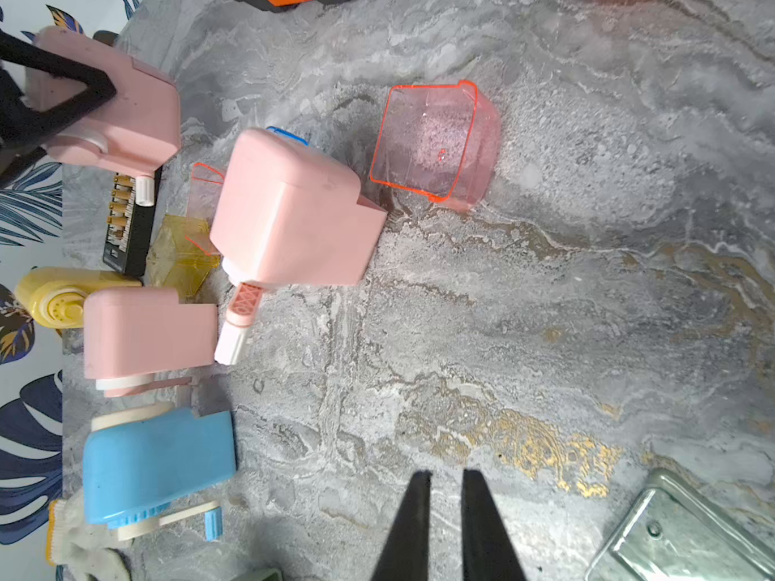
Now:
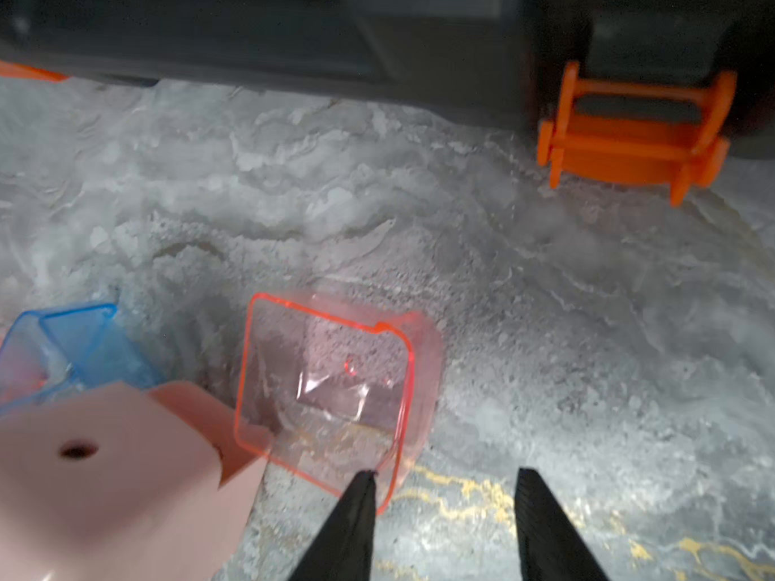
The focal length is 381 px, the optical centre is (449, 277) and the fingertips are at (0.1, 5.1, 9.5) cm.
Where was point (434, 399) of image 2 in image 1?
[493, 169]
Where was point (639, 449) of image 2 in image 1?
[632, 182]
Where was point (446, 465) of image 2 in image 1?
[496, 216]
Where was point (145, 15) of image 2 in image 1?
out of view
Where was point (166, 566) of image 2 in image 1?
[325, 232]
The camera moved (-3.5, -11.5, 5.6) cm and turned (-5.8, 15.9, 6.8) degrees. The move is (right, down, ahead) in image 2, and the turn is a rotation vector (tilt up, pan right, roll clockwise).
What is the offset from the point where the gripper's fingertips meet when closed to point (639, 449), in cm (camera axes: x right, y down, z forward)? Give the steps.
Match in image 1: (632, 182)
Lens distortion: small
With the camera's turn undone = (632, 182) rotated by (5.8, -15.9, -6.8) degrees = (505, 135)
Disparity in y = 135 - 449 = -314 px
Pixels from centre = 135 - 277 = -142 px
Depth = (focal length * move down - pixels from centre * move ahead) / disparity = (381 * (-11.5) - (-142) * 5.6) / (-314) = (-4381.5 - (-795.2)) / (-314) = -3586.3 / (-314) = 11.4 cm
Right of the camera ≈ 5.7 cm
Down from the camera ≈ 4.8 cm
Offset = (right, down, depth) - fingertips = (5.7, 4.8, 11.4) - (0.1, 5.1, 9.5) = (5.6, -0.3, 1.9) cm
Is that point where the fingertips would close? no
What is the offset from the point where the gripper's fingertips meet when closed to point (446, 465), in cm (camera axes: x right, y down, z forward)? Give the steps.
Match in image 1: (496, 216)
Lens distortion: small
With the camera's turn undone = (496, 216) rotated by (5.8, -15.9, -6.8) degrees = (379, 176)
Disparity in y = 176 - 465 = -289 px
Pixels from centre = 176 - 277 = -101 px
Depth = (focal length * move down - pixels from centre * move ahead) / disparity = (381 * (-11.5) - (-101) * 5.6) / (-289) = (-4381.5 - (-565.6)) / (-289) = -3815.9 / (-289) = 13.2 cm
Right of the camera ≈ -0.1 cm
Down from the camera ≈ 6.1 cm
Offset = (right, down, depth) - fingertips = (-0.1, 6.1, 13.2) - (0.1, 5.1, 9.5) = (-0.2, 1.0, 3.7) cm
Is that point where the fingertips would close? no
